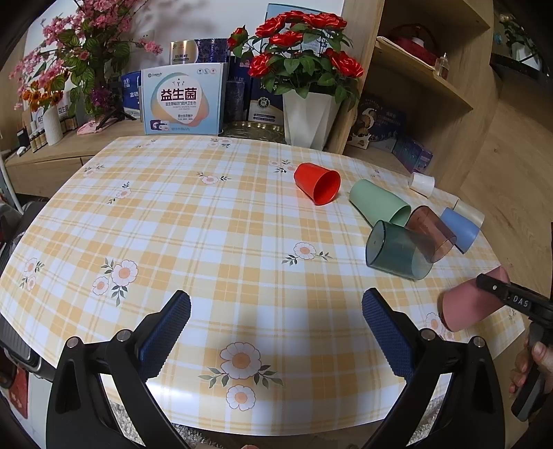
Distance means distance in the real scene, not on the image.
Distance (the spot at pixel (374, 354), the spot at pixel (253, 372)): 13.6 centimetres
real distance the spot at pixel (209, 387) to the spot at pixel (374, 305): 16.4 centimetres
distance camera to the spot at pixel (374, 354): 19.3 centimetres
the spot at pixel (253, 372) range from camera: 17.0 centimetres
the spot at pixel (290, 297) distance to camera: 23.6 centimetres
